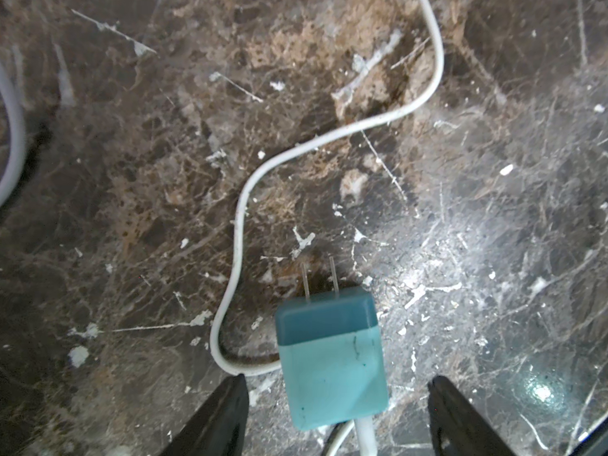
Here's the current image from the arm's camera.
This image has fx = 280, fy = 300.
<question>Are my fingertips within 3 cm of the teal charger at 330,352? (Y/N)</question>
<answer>Y.</answer>
